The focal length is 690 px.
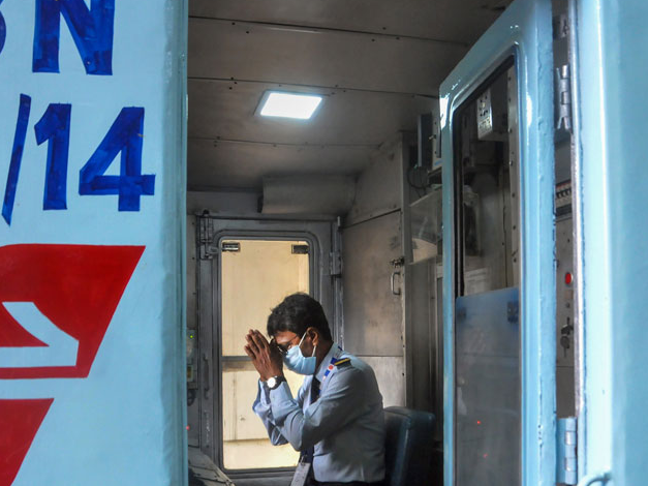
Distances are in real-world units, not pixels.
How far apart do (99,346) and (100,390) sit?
8 centimetres

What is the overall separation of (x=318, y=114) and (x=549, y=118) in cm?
280

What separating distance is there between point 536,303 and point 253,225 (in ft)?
13.5

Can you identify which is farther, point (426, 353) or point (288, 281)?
point (288, 281)

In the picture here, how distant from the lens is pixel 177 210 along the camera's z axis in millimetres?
1334

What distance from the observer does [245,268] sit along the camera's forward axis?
6.58 metres

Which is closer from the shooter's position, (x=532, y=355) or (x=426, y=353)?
(x=532, y=355)

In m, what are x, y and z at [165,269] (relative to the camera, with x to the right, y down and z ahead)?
(-0.30, 0.05, 1.30)

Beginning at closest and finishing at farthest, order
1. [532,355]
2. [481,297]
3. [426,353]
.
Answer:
[532,355]
[481,297]
[426,353]

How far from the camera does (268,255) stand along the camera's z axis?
665cm

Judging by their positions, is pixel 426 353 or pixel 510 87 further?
pixel 426 353

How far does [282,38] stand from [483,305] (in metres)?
1.83

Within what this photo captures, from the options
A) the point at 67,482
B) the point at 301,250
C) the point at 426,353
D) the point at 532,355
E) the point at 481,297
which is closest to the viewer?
the point at 67,482

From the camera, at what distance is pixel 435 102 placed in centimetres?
412

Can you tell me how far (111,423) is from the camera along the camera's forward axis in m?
1.25

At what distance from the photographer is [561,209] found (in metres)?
2.75

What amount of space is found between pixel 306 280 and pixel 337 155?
1.30m

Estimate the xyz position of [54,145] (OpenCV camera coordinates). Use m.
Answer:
(-0.50, -0.18, 1.28)

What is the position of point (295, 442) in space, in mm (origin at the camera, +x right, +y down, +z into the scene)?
(-133, 910, 3165)

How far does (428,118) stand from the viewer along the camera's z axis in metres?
4.21

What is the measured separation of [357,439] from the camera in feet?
11.0

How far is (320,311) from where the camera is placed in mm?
3836

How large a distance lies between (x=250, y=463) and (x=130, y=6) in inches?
228
